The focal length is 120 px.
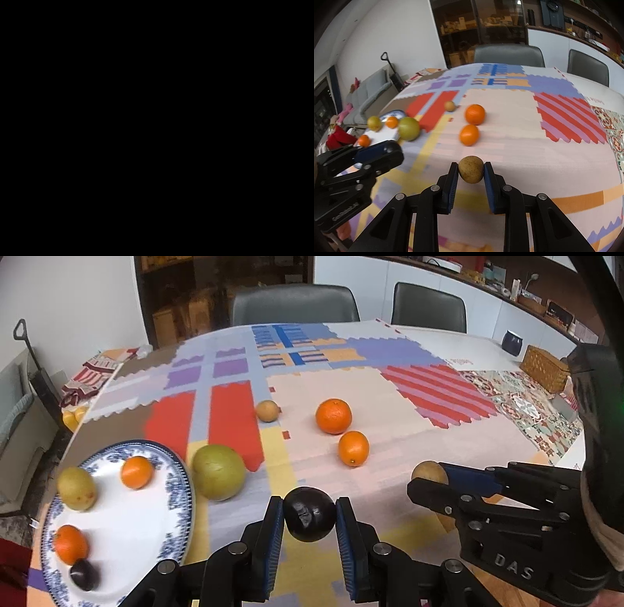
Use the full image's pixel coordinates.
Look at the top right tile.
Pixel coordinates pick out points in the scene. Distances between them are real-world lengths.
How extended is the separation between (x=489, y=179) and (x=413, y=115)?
282 millimetres

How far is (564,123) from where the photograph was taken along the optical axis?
18.9cm

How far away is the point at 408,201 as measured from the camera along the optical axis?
0.220 ft

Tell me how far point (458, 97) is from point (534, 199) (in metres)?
0.297

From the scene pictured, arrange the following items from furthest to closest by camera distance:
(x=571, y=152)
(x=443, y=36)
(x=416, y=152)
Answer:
(x=443, y=36) > (x=416, y=152) > (x=571, y=152)

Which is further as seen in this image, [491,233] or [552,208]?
[491,233]

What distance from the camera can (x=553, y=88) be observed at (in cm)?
28.7

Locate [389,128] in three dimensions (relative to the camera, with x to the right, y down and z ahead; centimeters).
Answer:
(-22.3, -1.4, 27.3)

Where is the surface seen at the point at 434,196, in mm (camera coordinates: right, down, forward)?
(-25, 42, 70)

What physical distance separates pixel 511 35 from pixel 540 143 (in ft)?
3.995

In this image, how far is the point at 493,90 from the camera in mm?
312

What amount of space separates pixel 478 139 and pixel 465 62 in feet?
4.038

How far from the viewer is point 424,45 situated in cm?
120.3

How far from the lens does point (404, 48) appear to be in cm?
122.9

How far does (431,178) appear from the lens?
0.538 ft

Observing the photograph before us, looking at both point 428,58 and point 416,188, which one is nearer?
point 416,188

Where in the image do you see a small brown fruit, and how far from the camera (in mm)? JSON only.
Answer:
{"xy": [471, 169], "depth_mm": 110}

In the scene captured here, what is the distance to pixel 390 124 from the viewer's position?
0.844 ft
